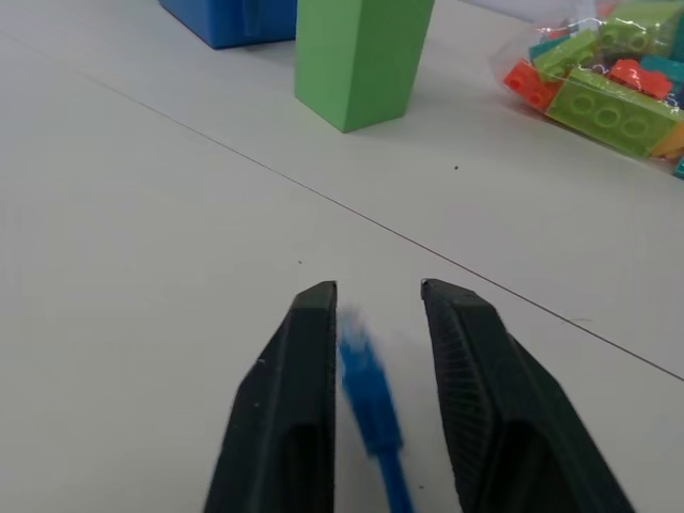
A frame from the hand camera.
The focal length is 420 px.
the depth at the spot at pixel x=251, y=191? It's 18.4cm away.
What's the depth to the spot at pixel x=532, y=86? I'd say 25.9cm.
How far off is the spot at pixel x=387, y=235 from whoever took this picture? It's 17.4cm away.
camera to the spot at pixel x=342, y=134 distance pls It's 22.8cm away.
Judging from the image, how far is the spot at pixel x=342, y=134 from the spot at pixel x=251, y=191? My estimate is 7.0cm.
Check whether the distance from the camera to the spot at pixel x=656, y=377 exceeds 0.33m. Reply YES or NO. NO
